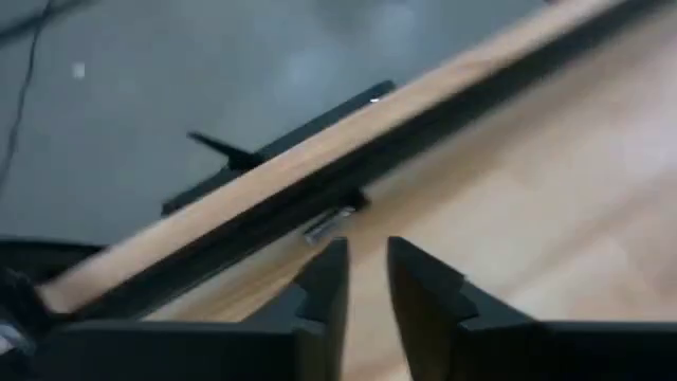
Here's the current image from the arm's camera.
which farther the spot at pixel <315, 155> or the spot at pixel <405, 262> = the spot at pixel <315, 155>
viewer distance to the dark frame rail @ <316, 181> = 201 millimeters
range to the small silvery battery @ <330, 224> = 204 millimeters
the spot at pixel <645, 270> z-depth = 194 millimeters
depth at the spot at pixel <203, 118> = 867 millimeters
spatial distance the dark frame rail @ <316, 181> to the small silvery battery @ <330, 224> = 27 millimeters
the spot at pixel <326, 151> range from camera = 200 millimeters
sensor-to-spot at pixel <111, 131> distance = 846 millimeters
